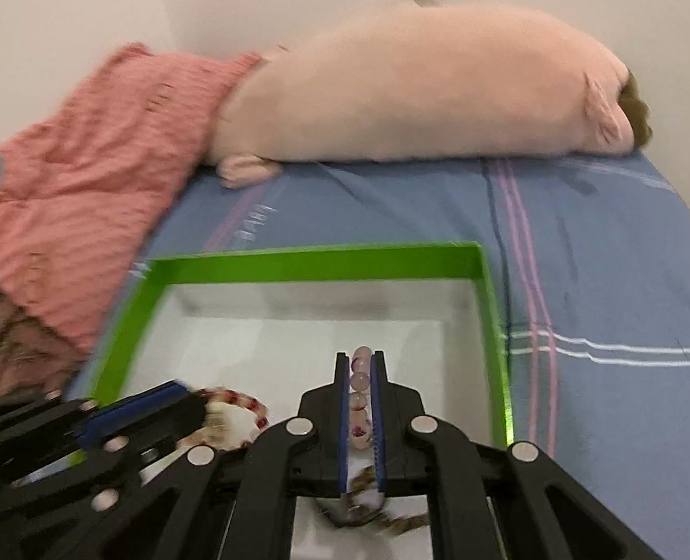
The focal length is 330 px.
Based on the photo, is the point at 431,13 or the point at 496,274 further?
the point at 431,13

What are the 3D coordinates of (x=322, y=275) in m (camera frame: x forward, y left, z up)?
(0.240, 0.016, 0.004)

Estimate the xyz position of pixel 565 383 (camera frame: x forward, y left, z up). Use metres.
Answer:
(0.189, -0.159, -0.076)

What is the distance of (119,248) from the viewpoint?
0.341 m

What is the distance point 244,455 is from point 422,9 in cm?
50.8

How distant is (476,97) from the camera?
0.309 m

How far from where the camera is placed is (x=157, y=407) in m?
0.105

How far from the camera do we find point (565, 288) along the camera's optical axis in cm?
24.1

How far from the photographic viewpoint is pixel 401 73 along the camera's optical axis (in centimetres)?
32.4

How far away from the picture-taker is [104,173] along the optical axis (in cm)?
34.6

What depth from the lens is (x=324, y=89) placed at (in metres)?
0.363

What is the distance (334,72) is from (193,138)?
0.233m

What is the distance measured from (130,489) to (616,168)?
1.950 feet

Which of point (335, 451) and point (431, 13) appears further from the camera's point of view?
point (431, 13)

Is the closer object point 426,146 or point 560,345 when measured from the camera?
point 560,345

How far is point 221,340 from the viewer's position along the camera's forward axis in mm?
277

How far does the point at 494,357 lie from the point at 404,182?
277 mm
